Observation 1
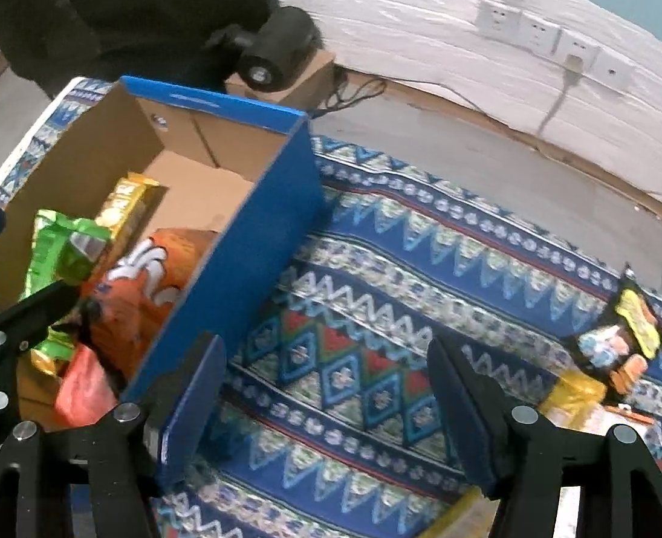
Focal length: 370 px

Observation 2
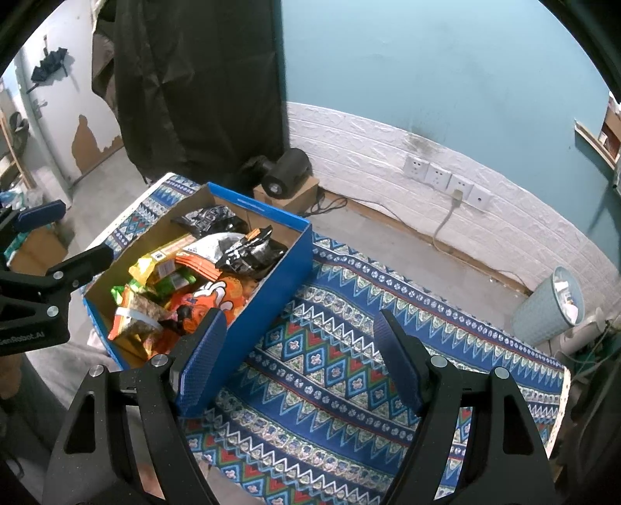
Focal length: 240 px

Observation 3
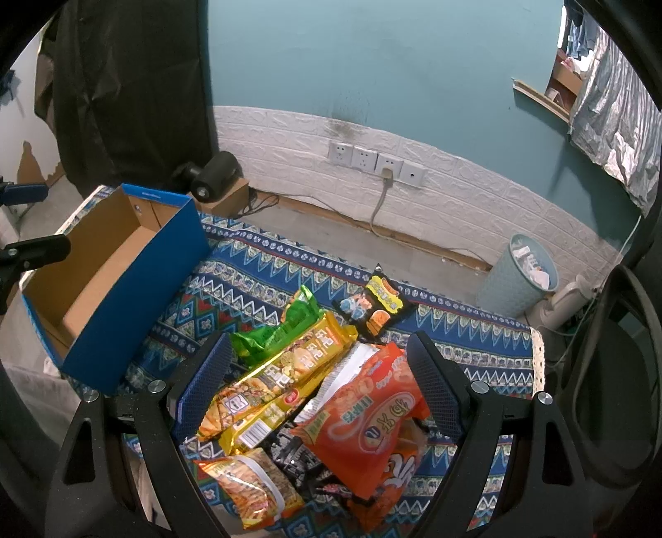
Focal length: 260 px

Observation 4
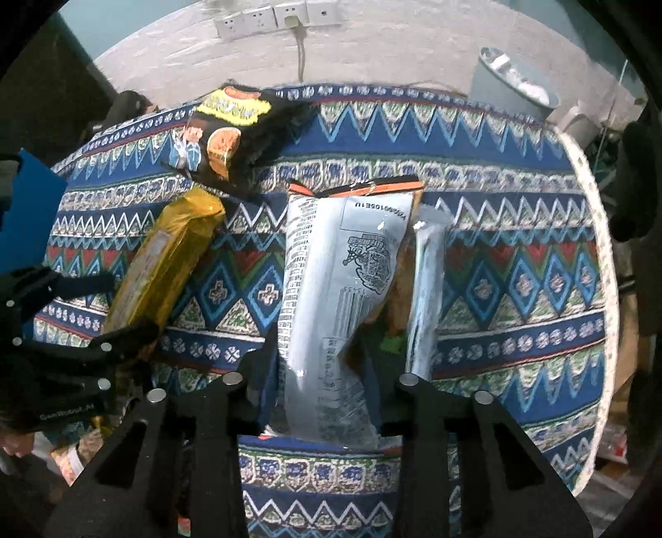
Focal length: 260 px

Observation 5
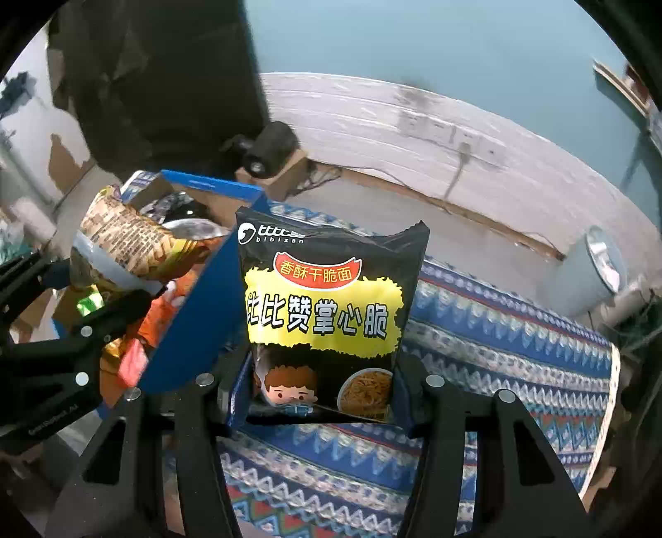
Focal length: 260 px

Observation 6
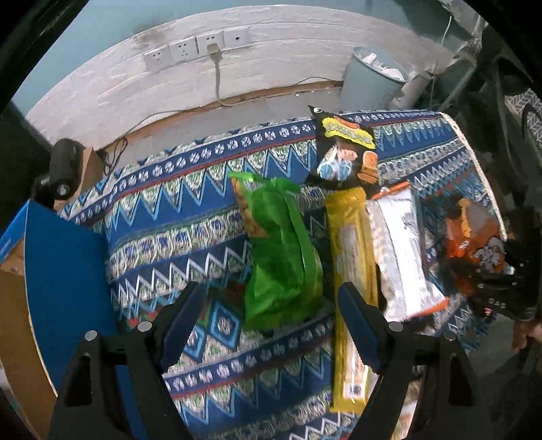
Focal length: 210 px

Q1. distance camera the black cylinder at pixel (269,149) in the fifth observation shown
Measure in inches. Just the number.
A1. 31.1

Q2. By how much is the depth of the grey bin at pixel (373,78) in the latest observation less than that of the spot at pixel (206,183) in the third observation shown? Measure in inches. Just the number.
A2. 13.1

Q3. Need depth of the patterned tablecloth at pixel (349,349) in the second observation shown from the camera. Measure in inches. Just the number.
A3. 12.5

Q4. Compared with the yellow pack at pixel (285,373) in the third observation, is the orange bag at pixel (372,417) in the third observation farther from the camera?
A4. no

